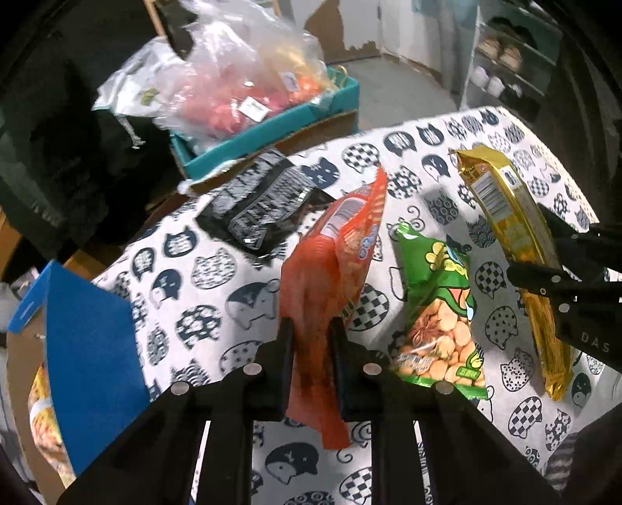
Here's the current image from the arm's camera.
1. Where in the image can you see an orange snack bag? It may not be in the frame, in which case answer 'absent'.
(334, 264)
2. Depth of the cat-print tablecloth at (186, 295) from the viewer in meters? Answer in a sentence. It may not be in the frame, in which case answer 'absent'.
It's roughly 0.187 m from the lens.
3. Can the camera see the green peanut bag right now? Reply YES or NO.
YES
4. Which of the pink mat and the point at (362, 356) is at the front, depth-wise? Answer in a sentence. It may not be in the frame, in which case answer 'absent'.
absent
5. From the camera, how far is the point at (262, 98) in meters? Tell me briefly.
Close to 0.303 m.
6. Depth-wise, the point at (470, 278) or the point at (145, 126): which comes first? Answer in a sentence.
That's the point at (470, 278).
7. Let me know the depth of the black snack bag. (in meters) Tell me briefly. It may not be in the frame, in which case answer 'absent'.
Approximately 0.190 m.
